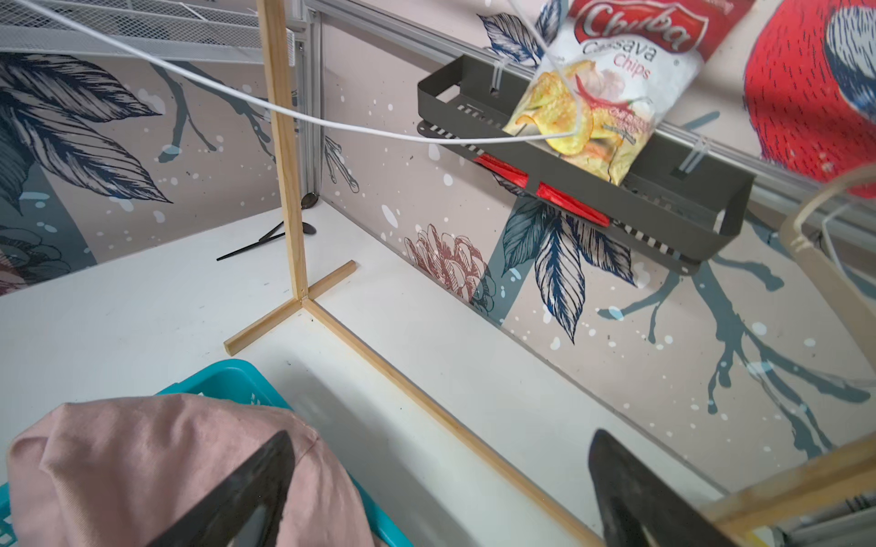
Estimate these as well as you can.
Fingertips to the teal basket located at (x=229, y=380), what's the distance in cm? Return JSON. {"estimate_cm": 37.4}
